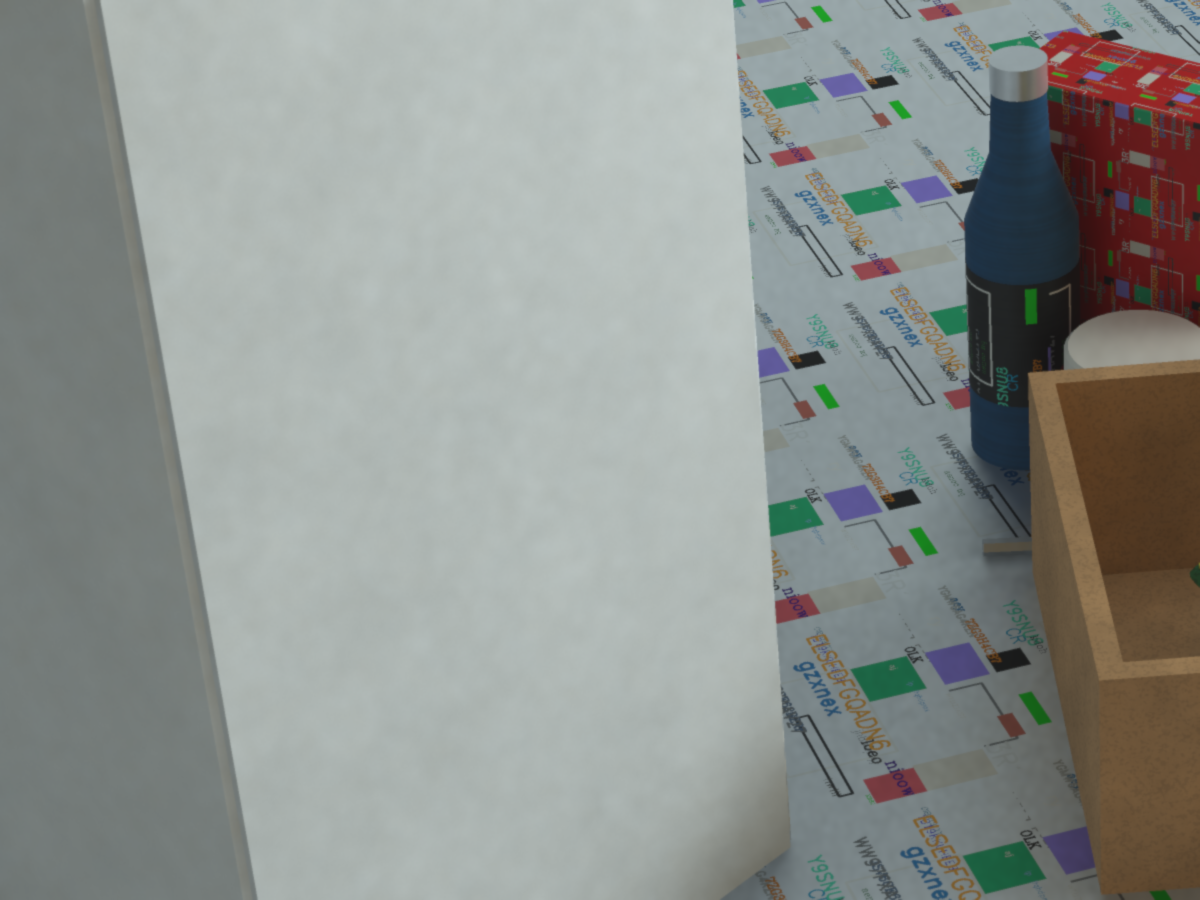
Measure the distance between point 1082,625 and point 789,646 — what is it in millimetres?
229

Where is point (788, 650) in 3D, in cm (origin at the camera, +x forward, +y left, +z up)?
(176.2, -9.5, -10.1)

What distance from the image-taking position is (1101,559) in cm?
178.4

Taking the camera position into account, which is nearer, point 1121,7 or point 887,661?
point 887,661

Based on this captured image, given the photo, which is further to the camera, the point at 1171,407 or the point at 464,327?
the point at 1171,407

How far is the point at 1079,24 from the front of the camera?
2.338 meters

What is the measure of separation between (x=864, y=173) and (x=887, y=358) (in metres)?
0.226

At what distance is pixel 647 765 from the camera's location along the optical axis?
1528mm

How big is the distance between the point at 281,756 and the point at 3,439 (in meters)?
0.162

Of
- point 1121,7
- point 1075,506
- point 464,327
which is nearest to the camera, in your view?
point 464,327

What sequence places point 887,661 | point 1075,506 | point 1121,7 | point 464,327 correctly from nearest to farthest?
point 464,327 → point 1075,506 → point 887,661 → point 1121,7

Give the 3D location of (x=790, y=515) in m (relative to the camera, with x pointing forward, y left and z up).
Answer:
(1.866, -0.102, -0.035)

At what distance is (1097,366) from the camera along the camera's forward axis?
1.784 meters

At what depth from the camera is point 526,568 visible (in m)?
1.424

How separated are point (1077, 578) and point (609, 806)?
0.243 metres

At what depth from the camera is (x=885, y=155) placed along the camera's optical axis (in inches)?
86.73

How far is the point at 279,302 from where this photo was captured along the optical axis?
4.176ft

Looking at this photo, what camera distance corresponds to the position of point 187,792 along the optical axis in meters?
1.365

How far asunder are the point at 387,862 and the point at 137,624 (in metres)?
0.162

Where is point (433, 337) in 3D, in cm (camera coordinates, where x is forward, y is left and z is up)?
(133.8, 6.4, 4.3)

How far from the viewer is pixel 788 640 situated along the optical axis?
1769mm

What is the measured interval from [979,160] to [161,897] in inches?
37.11

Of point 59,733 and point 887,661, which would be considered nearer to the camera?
point 59,733
